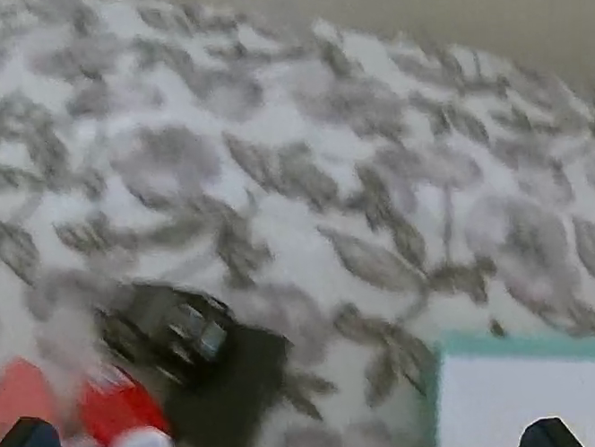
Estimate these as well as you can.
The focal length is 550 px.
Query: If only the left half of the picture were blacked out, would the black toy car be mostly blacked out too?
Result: yes
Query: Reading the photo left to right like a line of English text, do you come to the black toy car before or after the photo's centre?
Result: before
